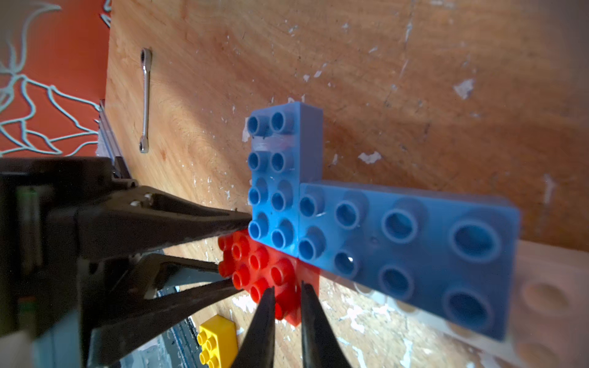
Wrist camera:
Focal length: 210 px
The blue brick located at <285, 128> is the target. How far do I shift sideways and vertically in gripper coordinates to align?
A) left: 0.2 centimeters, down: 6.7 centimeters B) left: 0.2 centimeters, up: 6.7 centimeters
B
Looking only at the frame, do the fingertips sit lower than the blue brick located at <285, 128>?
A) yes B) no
A
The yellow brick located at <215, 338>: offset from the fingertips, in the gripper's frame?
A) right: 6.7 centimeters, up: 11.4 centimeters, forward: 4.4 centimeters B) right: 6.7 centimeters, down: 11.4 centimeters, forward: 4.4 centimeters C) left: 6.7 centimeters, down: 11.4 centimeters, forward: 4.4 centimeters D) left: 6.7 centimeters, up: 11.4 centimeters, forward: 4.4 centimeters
C
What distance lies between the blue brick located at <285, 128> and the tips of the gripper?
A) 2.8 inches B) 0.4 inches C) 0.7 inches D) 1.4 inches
A
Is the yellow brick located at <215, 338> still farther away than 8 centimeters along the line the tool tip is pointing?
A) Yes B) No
B
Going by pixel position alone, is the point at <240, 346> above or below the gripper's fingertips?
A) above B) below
B
